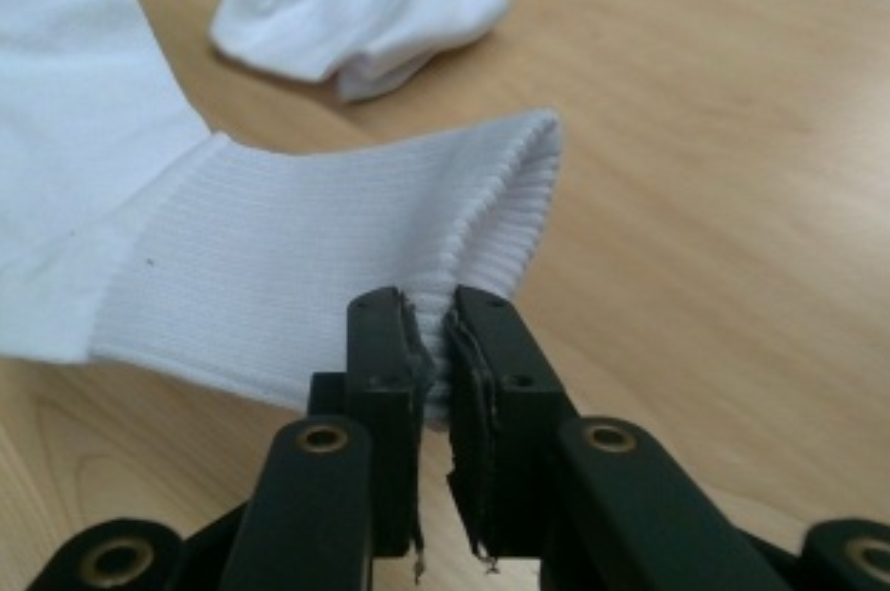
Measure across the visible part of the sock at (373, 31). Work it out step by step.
Physical span ≈ 12.9 cm
Edge pixels: (211, 31), (484, 31)
Apparent span = 484 - 211 = 273 px
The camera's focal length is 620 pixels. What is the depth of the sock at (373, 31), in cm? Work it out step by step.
Depth = focal length * physical span / apparent span = 620 * 12.9 / 273 = 29.3 cm
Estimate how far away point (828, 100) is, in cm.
26.1
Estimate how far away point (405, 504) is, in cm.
7.5
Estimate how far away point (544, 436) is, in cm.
7.3
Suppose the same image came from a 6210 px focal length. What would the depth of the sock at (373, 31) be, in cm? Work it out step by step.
Depth = focal length * physical span / apparent span = 6210 * 12.9 / 273 = 293.4 cm
